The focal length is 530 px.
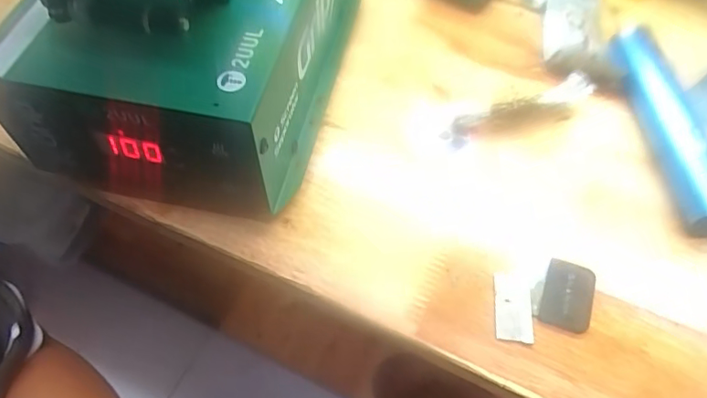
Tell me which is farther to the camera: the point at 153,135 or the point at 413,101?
the point at 413,101

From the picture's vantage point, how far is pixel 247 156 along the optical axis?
265 mm

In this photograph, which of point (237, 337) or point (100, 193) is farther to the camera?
point (237, 337)

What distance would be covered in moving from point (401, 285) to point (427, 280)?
0.048ft

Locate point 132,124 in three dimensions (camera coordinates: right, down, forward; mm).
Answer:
(-107, -36, 259)

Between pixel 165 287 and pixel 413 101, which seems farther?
pixel 165 287

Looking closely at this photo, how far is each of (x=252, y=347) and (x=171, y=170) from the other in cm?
66.5

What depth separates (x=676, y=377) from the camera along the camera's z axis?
0.270 meters

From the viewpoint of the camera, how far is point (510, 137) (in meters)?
0.343

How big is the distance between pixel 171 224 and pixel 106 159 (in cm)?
5.2

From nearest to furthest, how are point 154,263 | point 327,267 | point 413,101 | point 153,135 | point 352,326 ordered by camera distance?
point 153,135
point 327,267
point 413,101
point 352,326
point 154,263

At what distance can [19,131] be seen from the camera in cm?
28.6

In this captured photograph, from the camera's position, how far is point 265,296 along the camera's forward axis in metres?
0.863

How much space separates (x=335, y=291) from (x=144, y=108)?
0.138m

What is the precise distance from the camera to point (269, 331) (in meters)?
0.881

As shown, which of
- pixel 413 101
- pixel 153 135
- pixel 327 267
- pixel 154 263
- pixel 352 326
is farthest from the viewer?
pixel 154 263

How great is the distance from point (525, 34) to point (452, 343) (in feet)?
0.804

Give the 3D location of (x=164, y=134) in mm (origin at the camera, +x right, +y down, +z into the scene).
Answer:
(-93, -32, 263)

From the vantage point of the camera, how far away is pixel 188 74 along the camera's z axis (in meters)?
0.252

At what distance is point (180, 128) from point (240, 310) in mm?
680

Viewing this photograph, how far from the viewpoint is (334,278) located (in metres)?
0.300

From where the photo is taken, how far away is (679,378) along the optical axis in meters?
0.269

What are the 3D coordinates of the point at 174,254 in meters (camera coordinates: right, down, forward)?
(-0.305, 0.094, 0.909)
